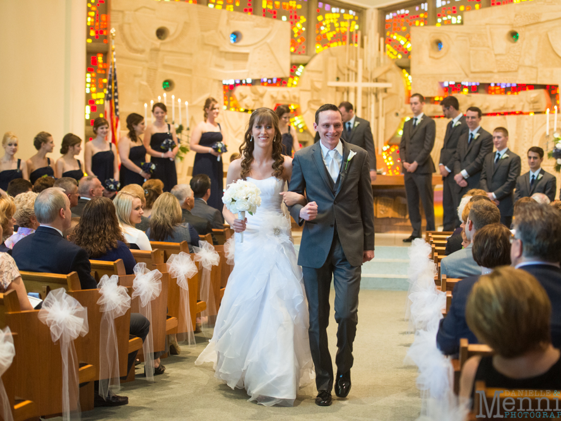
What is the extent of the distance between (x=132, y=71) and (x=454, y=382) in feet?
30.9

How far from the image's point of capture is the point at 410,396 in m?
3.88

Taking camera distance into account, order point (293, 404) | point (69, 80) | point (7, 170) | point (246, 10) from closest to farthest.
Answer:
point (293, 404), point (7, 170), point (69, 80), point (246, 10)

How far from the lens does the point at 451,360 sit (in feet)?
7.99

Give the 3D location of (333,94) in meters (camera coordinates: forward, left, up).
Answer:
(12.36, -1.11, 2.43)

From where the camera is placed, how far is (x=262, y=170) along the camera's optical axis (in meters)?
4.11

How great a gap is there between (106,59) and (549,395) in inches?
400

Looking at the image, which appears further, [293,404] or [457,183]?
[457,183]

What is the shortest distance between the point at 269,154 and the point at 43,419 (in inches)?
85.0

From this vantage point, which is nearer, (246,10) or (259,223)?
(259,223)

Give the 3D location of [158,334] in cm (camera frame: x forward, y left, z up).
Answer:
(423, 87, -88)

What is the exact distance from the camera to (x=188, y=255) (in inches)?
179

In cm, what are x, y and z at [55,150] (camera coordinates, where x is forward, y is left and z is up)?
(954, 363, 97)

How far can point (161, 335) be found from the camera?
4249 millimetres

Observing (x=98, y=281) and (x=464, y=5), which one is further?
(x=464, y=5)

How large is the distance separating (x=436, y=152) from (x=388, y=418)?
9.15 metres

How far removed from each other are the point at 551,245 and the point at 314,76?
415 inches

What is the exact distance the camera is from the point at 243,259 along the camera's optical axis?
13.1ft

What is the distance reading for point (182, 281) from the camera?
457cm

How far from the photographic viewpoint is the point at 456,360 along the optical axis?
95.0 inches

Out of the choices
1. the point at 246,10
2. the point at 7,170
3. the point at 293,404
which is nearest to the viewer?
the point at 293,404

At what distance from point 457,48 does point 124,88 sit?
6538mm

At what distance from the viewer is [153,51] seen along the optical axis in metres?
10.6
